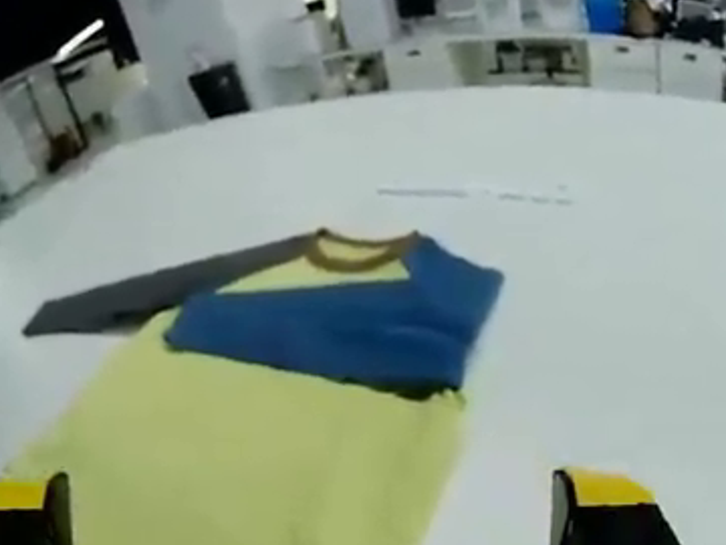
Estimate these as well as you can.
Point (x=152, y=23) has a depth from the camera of 263.3 cm.
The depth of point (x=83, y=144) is 518.8 cm.
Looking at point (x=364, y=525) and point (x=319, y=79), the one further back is point (x=319, y=79).
